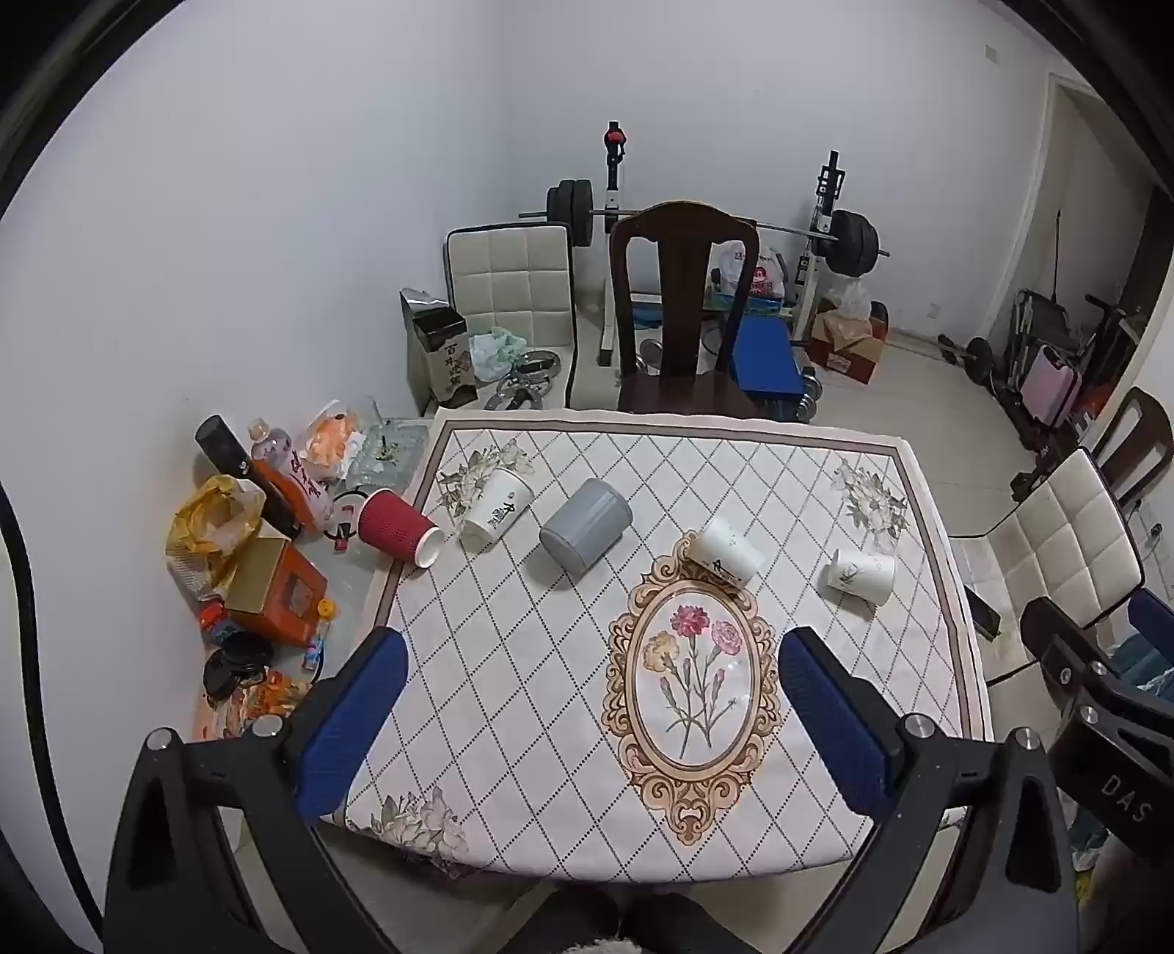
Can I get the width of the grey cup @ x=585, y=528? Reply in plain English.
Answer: Around 81mm, I'd say.
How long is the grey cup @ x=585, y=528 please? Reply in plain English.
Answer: It's about 119mm long.
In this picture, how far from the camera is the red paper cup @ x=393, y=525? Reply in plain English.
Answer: I'd estimate 573mm.
